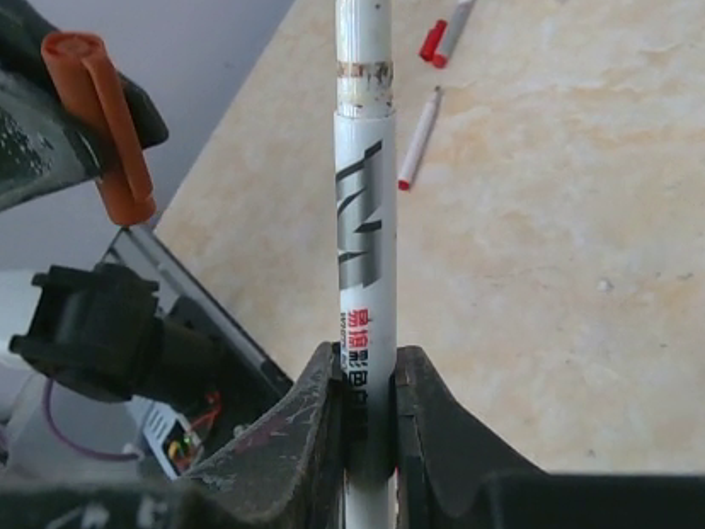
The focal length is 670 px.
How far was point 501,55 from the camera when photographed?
18.87 inches

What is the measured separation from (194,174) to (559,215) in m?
0.457

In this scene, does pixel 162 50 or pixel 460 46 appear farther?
pixel 162 50

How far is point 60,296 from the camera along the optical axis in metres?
0.465

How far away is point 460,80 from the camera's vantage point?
49.9 centimetres

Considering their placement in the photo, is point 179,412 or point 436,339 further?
point 179,412

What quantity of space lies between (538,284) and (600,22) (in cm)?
18.5

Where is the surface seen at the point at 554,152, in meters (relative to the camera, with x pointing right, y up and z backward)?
(0.127, 0.071, -0.412)

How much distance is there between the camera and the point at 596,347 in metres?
0.343

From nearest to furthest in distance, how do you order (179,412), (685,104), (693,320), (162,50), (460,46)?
(693,320) < (685,104) < (460,46) < (179,412) < (162,50)

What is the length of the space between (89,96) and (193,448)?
0.441 meters

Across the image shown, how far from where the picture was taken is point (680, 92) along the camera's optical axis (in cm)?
36.8

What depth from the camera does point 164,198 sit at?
2.631 ft

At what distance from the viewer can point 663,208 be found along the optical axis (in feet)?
1.141

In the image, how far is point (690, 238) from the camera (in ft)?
1.086

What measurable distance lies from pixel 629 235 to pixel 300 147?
1.106 ft

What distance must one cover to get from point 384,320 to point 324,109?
20.32 inches

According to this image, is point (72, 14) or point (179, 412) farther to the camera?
point (72, 14)

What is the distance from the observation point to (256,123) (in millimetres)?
688

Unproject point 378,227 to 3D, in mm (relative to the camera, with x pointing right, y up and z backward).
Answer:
(4, 6, -110)

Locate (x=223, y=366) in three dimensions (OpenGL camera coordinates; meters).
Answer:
(-0.103, -0.083, -0.546)

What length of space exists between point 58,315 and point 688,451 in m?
0.392

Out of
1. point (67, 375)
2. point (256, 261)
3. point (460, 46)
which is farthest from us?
point (256, 261)
